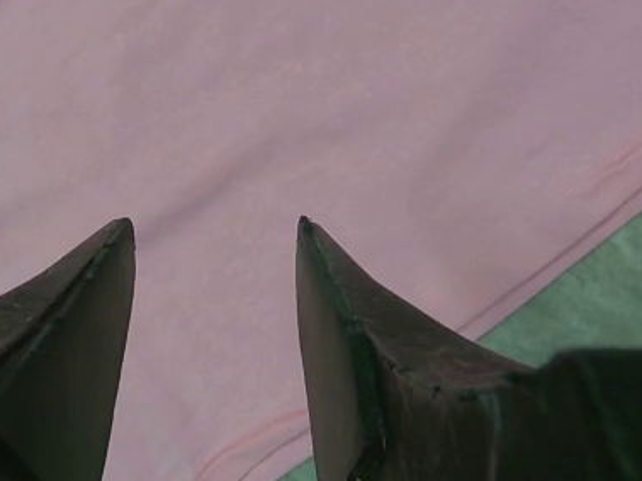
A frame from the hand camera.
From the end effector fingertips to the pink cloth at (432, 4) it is 16 cm.
